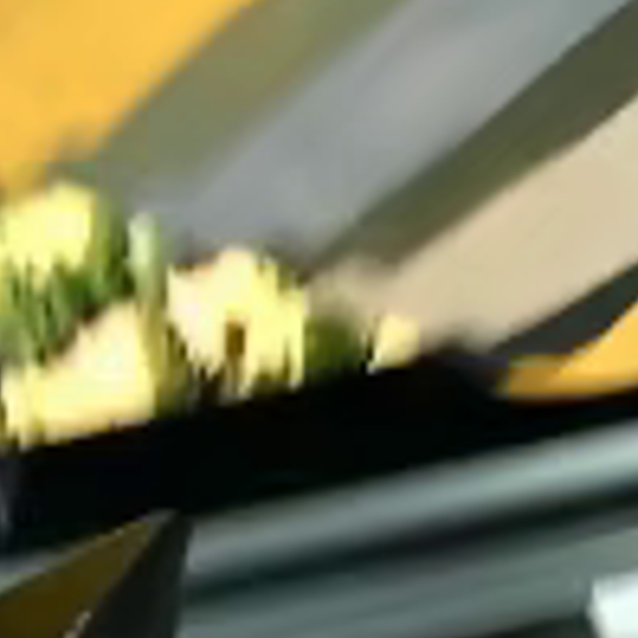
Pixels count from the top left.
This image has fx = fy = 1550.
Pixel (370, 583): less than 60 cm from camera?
yes
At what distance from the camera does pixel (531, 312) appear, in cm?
29.2 cm
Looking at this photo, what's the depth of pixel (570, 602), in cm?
37.1 cm
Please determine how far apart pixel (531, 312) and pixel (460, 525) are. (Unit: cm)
7.9 cm
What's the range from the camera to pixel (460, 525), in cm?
35.3 cm
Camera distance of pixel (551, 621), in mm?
373 mm
